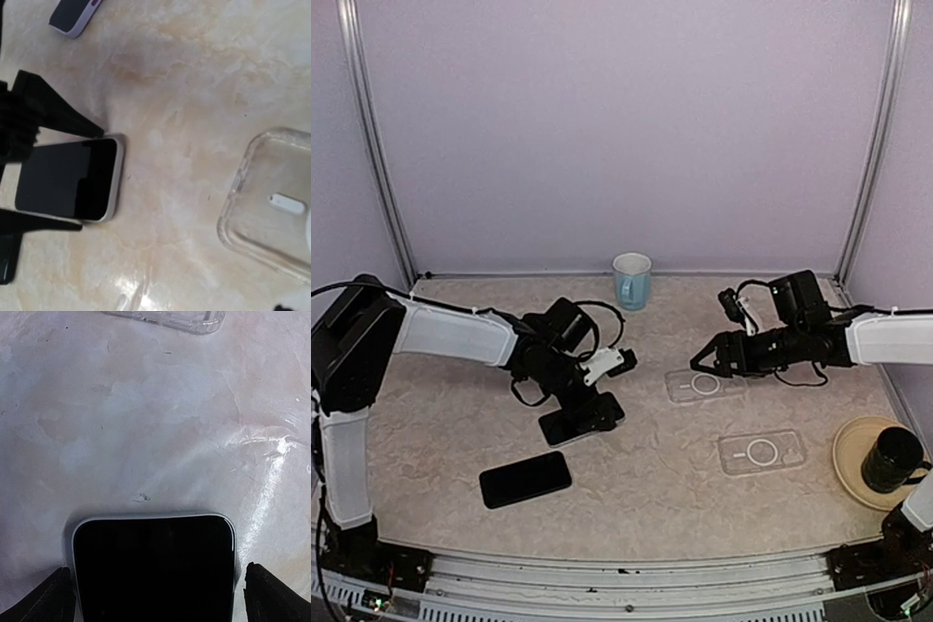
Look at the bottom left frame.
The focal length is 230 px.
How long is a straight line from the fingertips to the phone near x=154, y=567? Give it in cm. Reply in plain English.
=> Straight-line range from the fingertips to the phone near x=154, y=567: 0.8 cm.
